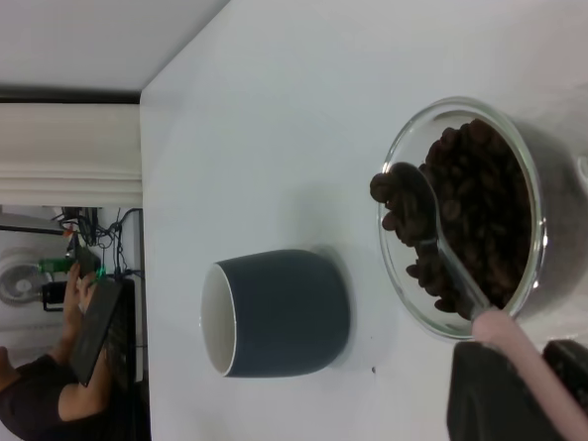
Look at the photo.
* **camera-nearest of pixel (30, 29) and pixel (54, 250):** Pixel (30, 29).
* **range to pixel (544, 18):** 10.9 in.
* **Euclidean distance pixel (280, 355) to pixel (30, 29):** 20.9 in.
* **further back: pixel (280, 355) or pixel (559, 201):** Pixel (280, 355).
